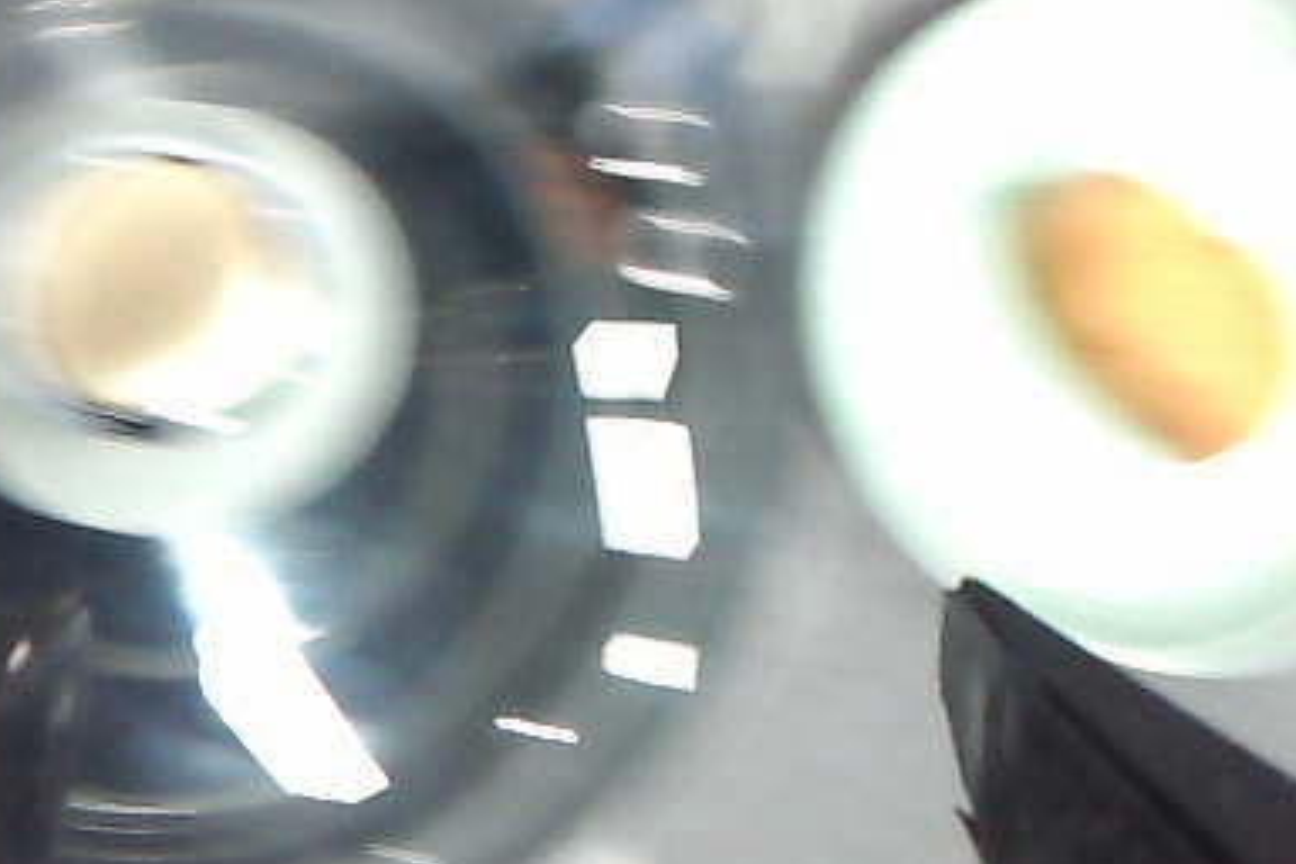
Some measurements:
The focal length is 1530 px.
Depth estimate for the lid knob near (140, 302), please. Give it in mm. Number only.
225
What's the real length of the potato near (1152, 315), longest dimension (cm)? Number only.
8.8
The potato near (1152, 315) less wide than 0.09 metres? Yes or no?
Yes
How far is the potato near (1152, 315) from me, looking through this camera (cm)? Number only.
40.9
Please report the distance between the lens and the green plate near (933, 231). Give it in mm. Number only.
462
